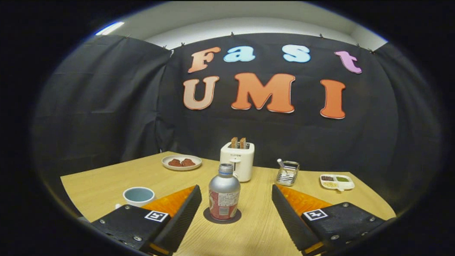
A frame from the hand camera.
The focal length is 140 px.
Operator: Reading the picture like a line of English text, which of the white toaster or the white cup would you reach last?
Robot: The white toaster.
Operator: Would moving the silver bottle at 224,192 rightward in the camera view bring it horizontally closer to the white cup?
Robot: No.
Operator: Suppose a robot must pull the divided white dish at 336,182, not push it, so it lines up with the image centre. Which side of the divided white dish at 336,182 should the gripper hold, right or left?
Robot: Left.
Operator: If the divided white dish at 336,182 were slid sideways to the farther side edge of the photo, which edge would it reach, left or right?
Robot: Left.
